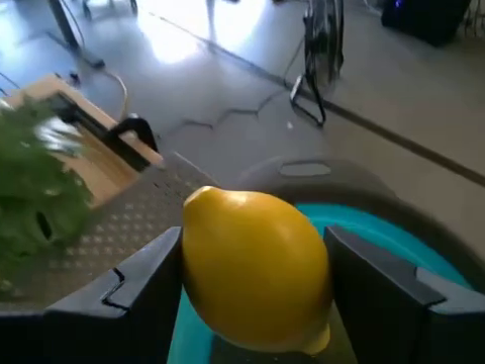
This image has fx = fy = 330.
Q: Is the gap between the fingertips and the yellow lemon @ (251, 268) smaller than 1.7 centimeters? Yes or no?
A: No.
